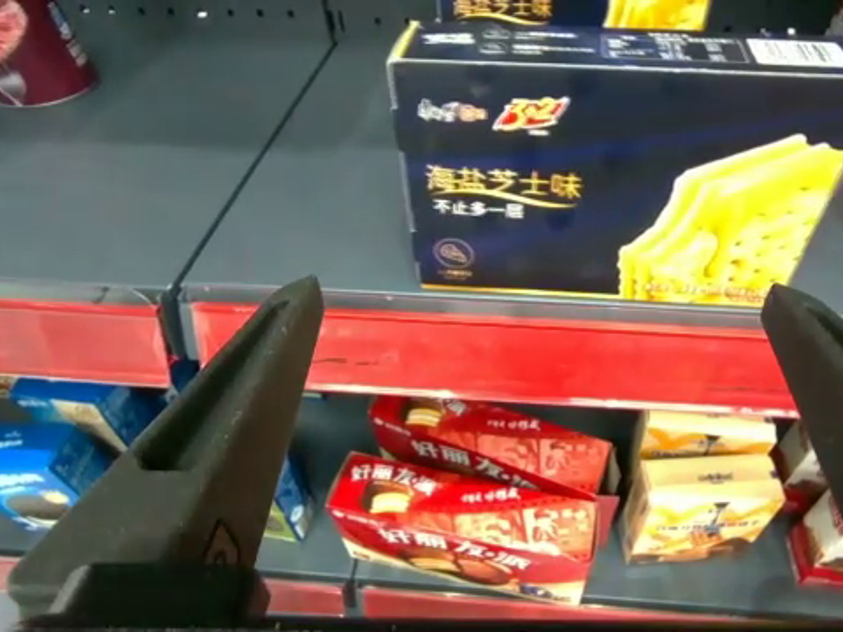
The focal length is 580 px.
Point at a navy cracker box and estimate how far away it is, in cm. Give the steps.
Location: (627, 155)
Edge pixels: (404, 155), (842, 174)
Size in the image = sqrt((842 - 404)^2 + (174 - 155)^2) = 438 px
Real size ≈ 15.3 cm
Distance from the camera = focal length * real size / size in the image = 580 * 15.3 / 438 = 20.3 cm
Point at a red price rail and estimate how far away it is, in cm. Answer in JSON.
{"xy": [436, 343], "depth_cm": 25.0}
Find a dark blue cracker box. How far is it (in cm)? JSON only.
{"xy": [27, 464], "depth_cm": 49.3}
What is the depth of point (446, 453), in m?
0.54
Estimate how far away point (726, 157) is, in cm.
19.4
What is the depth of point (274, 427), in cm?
9.6
